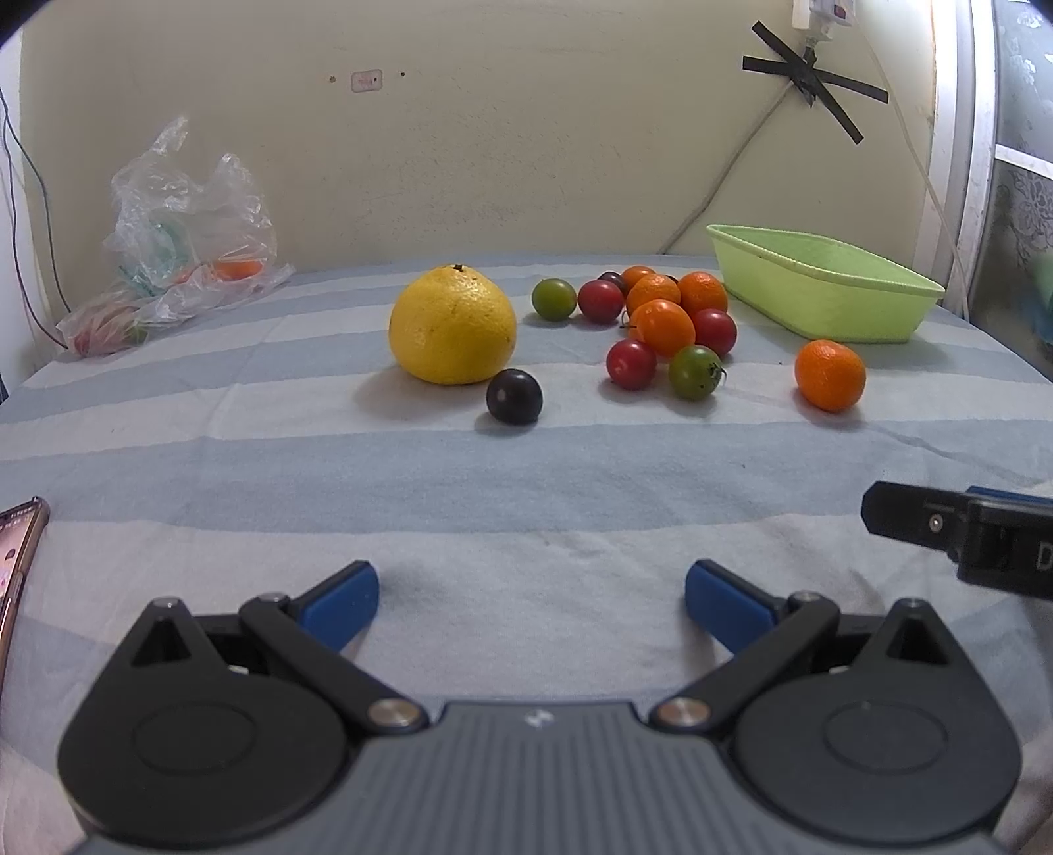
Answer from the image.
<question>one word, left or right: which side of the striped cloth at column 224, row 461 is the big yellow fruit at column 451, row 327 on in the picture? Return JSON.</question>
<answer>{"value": "right"}</answer>
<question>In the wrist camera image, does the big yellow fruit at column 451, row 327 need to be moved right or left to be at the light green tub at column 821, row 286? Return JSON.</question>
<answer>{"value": "right"}</answer>
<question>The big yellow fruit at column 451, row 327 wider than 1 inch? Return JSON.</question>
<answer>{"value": true}</answer>
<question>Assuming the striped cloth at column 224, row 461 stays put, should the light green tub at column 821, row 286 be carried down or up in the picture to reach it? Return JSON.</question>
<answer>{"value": "down"}</answer>
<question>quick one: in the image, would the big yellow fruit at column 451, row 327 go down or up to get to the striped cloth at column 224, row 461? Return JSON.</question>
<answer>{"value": "down"}</answer>
